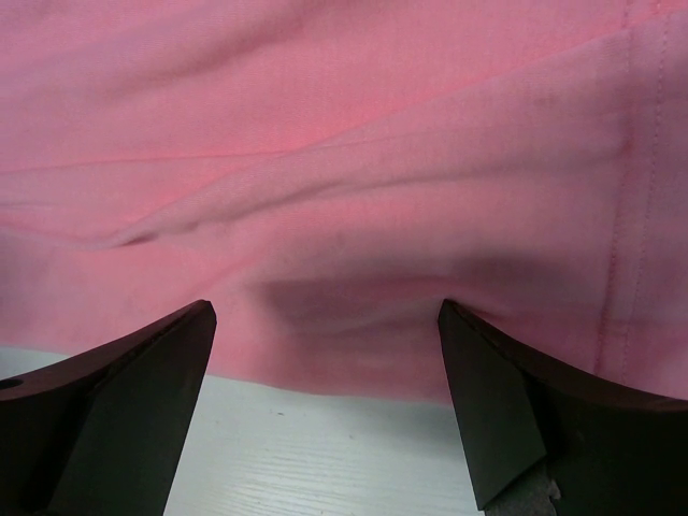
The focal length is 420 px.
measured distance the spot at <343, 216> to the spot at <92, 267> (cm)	14.8
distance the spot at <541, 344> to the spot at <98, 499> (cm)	13.0
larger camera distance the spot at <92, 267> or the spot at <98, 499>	spot at <92, 267>
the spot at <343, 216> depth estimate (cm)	15.3
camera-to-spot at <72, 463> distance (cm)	7.2
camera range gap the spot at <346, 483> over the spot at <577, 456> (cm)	13.9
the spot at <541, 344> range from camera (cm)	14.1
